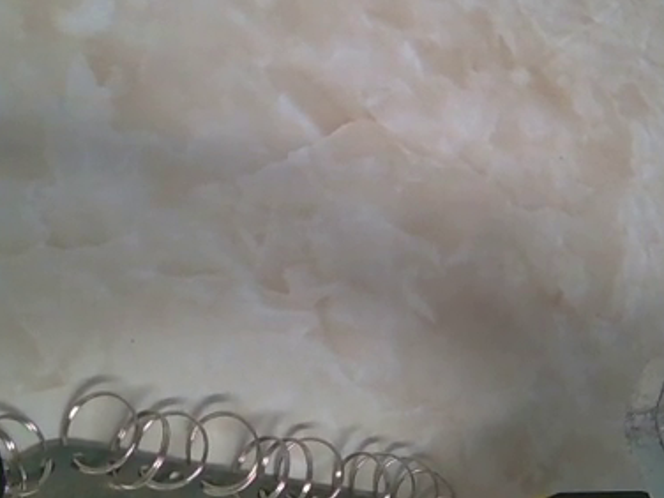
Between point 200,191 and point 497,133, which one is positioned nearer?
point 200,191

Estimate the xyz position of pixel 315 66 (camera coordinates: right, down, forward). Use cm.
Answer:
(-0.8, -8.2, 30.8)

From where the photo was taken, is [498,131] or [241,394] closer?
[241,394]

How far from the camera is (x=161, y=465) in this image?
22.0 cm

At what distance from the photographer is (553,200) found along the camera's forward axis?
1.201 ft

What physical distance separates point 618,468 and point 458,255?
0.409 feet

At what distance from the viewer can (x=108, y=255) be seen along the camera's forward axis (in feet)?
0.762

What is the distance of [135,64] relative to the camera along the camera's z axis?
260 millimetres

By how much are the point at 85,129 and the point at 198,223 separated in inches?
2.02

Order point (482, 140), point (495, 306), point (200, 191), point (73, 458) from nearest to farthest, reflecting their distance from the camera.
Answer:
point (73, 458)
point (200, 191)
point (495, 306)
point (482, 140)

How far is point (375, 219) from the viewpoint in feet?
0.976

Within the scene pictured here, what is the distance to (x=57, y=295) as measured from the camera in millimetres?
219

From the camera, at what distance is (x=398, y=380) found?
277 mm

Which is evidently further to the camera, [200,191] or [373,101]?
[373,101]

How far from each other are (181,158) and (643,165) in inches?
11.83

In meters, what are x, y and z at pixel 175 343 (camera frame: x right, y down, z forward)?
(-0.052, 0.031, 0.235)

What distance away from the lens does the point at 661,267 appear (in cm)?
39.9

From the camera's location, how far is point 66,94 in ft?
0.792

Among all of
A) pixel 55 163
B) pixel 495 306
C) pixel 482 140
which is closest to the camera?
pixel 55 163

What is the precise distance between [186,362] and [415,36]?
0.685 ft

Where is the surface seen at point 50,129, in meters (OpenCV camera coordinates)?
(-0.096, -0.041, 0.235)

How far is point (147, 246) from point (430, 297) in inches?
4.85
